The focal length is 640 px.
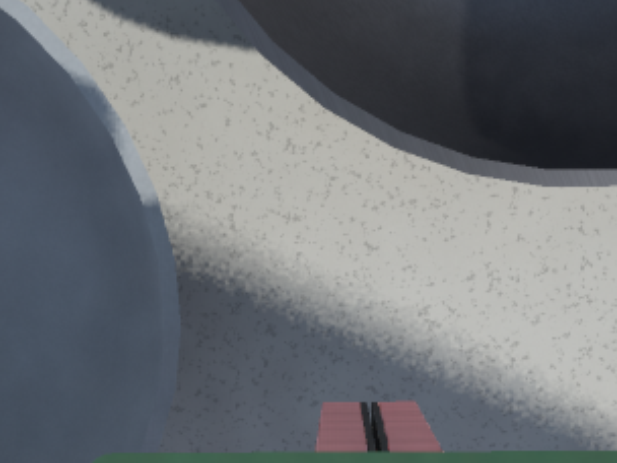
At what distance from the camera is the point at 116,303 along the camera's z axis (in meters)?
0.150

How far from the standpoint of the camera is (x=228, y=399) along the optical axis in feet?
0.553

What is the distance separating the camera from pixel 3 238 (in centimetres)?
15.8

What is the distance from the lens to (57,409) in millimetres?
156

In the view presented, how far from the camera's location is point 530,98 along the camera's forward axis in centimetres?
13.3

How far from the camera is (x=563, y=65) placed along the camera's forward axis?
0.138 metres

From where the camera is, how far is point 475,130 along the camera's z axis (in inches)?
4.83

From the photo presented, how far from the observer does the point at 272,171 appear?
0.158m
